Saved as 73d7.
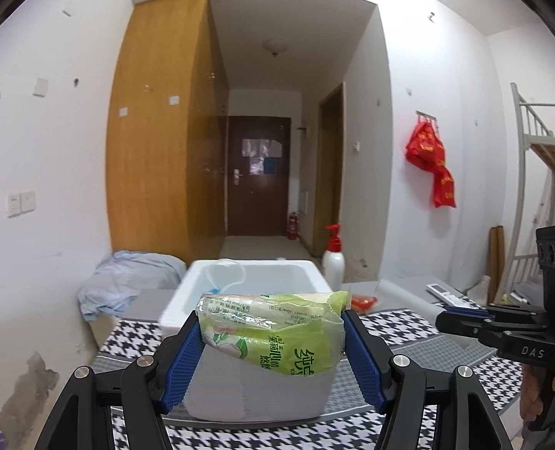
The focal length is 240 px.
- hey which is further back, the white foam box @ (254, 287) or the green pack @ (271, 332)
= white foam box
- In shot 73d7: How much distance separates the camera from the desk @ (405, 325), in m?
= 0.43
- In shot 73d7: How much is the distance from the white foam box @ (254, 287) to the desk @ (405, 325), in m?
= 0.35
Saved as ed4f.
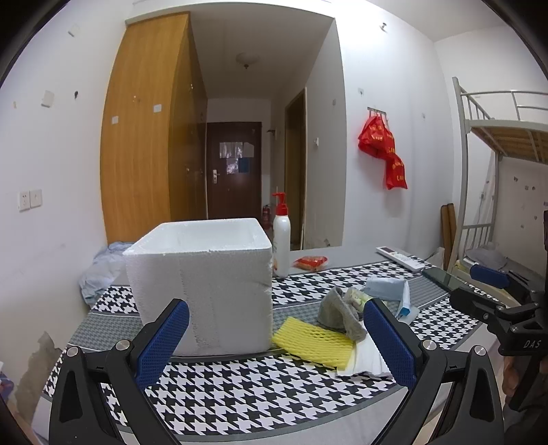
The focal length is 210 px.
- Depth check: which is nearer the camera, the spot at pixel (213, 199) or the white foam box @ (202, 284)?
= white foam box @ (202, 284)
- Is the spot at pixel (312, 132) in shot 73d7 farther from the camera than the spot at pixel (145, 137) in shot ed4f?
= yep
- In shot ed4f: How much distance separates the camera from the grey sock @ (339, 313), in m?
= 0.30
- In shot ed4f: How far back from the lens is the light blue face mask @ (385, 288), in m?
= 0.38
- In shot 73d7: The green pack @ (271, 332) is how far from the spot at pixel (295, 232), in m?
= 3.81
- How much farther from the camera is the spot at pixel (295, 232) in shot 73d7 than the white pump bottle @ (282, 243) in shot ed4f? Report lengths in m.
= 3.42
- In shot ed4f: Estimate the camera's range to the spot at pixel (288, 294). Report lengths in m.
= 0.43
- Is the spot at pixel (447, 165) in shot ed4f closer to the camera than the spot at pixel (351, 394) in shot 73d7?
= nope
